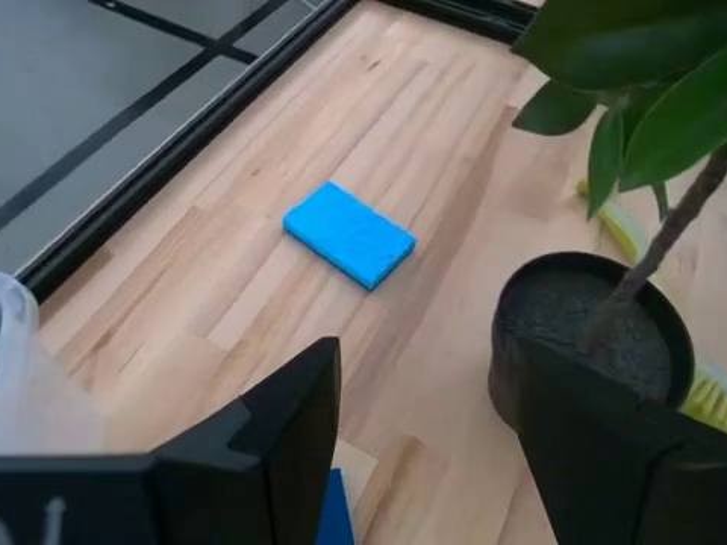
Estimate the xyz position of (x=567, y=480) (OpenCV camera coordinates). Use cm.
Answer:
(3.3, 3.4, 7.7)

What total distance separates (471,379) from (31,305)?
28.5cm

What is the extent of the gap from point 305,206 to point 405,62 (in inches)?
10.58

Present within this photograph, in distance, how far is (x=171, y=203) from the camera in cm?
45.9

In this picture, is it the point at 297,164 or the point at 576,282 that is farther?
the point at 297,164

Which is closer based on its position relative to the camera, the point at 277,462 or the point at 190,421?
the point at 277,462

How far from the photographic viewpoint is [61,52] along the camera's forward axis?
1.95m

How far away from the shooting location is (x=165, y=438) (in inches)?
13.51

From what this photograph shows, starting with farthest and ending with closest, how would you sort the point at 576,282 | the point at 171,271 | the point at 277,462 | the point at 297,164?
the point at 297,164 → the point at 171,271 → the point at 576,282 → the point at 277,462

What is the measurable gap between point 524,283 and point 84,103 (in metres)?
1.94

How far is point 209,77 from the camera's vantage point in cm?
189.8

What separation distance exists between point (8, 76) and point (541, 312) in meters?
2.23

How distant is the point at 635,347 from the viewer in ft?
0.99

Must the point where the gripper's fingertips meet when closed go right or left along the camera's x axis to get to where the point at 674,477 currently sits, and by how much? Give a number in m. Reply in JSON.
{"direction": "right", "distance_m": 0.020}

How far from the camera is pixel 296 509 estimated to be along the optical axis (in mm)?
72

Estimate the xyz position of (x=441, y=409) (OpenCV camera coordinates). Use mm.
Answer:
(58, 102, 361)

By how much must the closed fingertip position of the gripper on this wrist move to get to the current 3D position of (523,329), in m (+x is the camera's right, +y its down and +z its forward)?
(0.087, 0.016, 0.197)

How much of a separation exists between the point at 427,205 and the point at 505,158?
4.35 inches

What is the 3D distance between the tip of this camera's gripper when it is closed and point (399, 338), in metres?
0.28

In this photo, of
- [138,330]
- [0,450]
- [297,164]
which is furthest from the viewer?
[297,164]

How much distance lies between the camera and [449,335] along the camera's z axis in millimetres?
394

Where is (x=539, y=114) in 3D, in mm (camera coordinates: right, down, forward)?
(68, -61, 187)

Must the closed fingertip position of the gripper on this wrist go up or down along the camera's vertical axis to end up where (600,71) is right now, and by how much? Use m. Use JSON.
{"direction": "up", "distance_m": 0.068}

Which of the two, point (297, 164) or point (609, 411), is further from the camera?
point (297, 164)

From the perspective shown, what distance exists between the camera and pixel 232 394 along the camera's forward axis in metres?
0.36

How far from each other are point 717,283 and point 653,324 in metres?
0.18

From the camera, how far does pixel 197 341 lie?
1.262 ft
